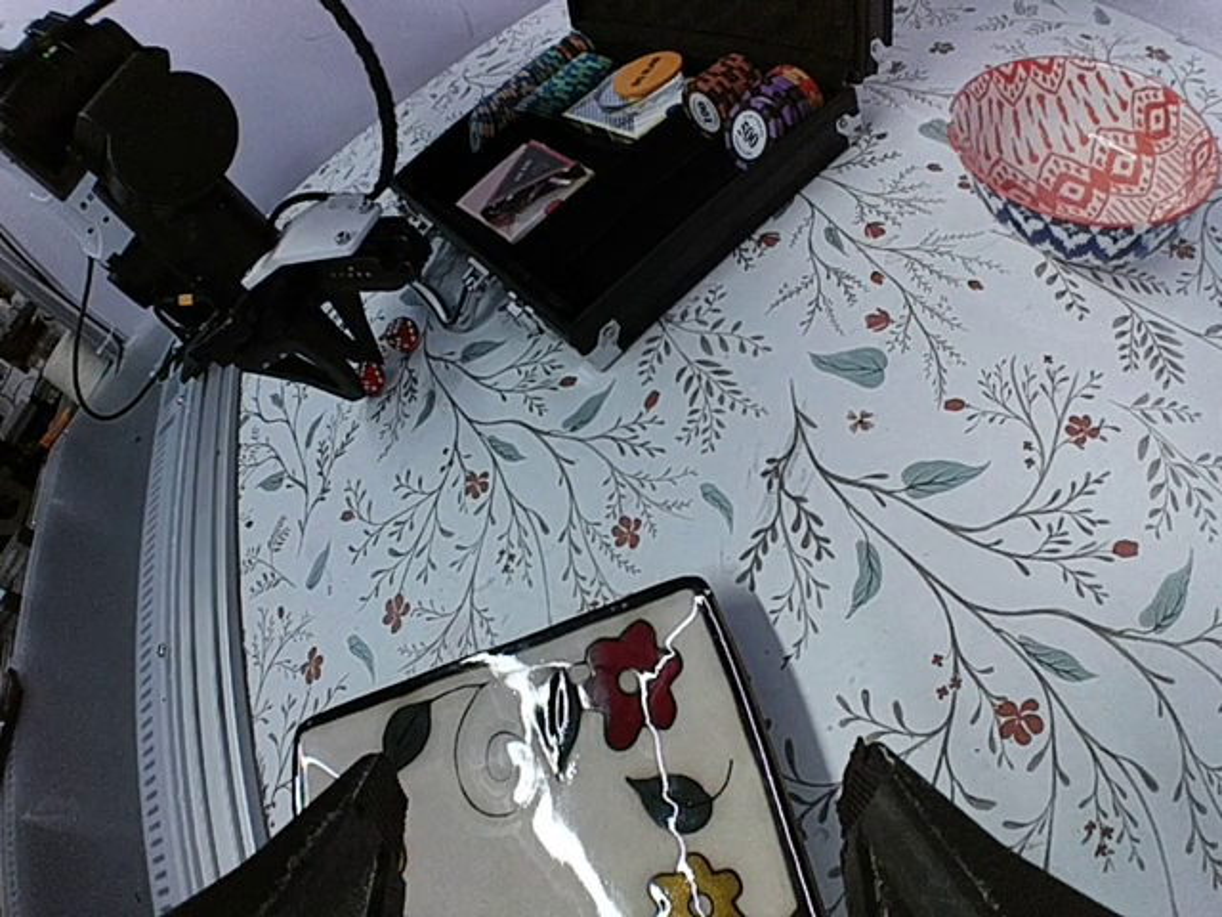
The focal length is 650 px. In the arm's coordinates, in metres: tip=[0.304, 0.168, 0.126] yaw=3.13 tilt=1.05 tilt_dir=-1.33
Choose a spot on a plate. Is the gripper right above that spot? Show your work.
Plate: at (571, 763)
Where the gripper would land: (764, 793)
Offset right in the picture ≈ -0.069 m
Offset up in the picture ≈ 0.015 m
Picture right, in the arm's axes = (cos(yaw), sin(yaw)) = (cos(3.13), sin(3.13)) = (-1.000, 0.012)
Picture up, in the arm's axes = (-sin(yaw), cos(yaw)) = (-0.012, -1.000)
Move = offset right × picture right + offset up × picture up = -0.069 × (-1.000, 0.012) + 0.015 × (-0.012, -1.000) = (0.069, -0.016) m
New position = tip + move = (0.304, 0.168) + (0.069, -0.016) = (0.373, 0.152) m
Length of the move = √(0.069² + (-0.016)²) = 0.071 m
Lined up (within 0.02 m)? 0.071 ≥ 0.02, so no
